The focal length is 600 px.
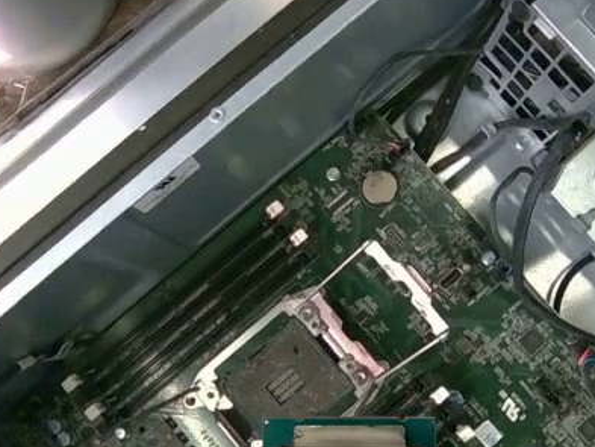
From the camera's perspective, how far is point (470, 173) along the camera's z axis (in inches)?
14.31

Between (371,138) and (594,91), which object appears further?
(371,138)

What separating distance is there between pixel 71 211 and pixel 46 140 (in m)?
0.214

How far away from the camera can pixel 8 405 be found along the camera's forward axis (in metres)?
0.327

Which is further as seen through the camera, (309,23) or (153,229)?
(153,229)

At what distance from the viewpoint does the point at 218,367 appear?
335 millimetres

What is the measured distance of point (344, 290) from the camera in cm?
34.1

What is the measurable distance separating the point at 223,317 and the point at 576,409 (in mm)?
205

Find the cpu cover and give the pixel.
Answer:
(408, 281)

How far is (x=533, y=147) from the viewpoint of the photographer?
1.180 feet

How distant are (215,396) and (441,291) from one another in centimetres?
14.0

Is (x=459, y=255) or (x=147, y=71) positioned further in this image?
(x=147, y=71)

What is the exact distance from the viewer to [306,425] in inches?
6.07

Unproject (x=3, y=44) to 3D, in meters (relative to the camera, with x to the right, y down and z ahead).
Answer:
(-0.169, -0.102, 0.358)

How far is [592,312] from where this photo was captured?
1.131 feet

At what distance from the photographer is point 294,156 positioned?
0.342m

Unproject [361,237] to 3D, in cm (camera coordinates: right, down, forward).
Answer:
(3.7, 0.8, 34.5)

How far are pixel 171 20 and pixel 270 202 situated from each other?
144 mm
